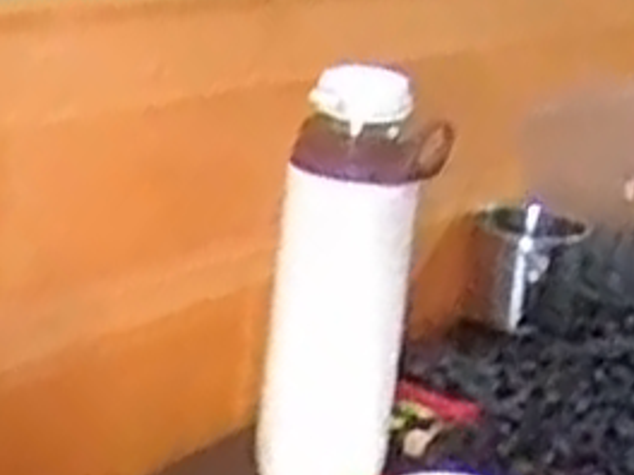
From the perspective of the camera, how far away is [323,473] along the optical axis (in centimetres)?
87.0

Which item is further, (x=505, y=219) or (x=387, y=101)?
(x=505, y=219)

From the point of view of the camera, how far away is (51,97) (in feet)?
2.672

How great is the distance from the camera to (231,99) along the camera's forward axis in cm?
88.0

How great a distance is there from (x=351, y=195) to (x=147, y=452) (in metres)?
0.210

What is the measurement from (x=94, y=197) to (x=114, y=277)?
0.049 metres

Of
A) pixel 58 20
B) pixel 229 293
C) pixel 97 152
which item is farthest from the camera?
pixel 229 293

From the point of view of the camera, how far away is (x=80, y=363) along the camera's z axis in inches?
35.17

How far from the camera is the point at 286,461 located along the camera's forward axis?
86.9 centimetres

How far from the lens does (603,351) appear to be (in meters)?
0.972

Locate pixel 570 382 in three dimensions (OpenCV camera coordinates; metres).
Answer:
(0.146, 0.084, 0.942)

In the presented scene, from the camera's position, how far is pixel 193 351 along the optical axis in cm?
94.5

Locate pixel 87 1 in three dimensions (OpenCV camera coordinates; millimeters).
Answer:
(-105, -109, 761)

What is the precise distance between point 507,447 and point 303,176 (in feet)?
0.687

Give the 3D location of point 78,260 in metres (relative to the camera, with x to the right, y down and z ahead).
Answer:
(-0.128, 0.012, 0.881)

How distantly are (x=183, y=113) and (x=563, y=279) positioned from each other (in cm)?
35.9

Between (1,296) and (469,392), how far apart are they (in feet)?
0.901

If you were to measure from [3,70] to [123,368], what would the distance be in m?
0.208

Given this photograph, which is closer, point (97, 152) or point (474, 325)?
point (97, 152)

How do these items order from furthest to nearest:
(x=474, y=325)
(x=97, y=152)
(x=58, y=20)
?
(x=474, y=325), (x=97, y=152), (x=58, y=20)

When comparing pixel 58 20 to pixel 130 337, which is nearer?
pixel 58 20

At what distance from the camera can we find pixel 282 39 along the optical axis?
0.876 meters

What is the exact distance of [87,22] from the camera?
776 millimetres
